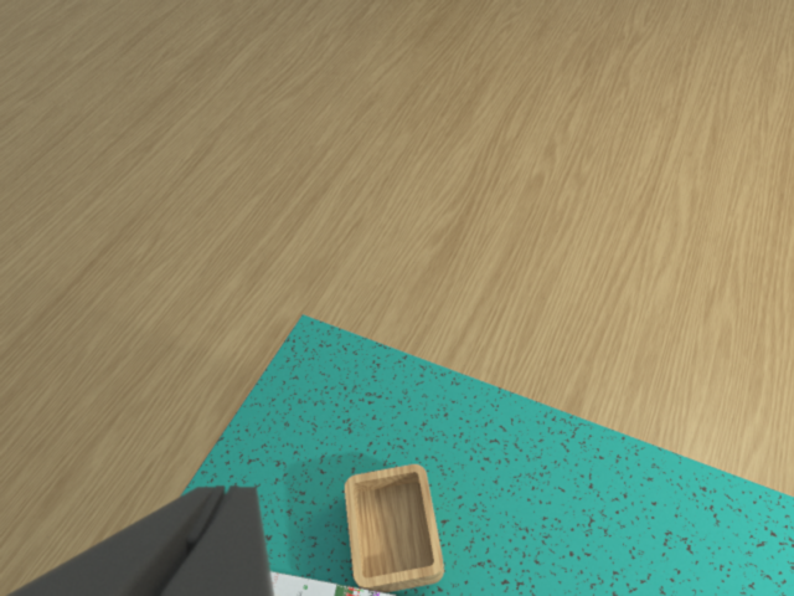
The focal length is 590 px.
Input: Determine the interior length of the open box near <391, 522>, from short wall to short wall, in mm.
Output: 65 millimetres
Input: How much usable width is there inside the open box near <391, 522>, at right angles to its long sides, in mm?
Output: 49 millimetres
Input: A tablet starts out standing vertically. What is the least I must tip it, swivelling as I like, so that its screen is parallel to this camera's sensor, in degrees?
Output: 54°
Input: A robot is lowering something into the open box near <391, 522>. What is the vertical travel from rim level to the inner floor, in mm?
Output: 22 millimetres
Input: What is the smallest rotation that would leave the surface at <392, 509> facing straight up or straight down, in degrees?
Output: 0°
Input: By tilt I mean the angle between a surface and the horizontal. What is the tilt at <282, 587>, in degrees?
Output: 0°
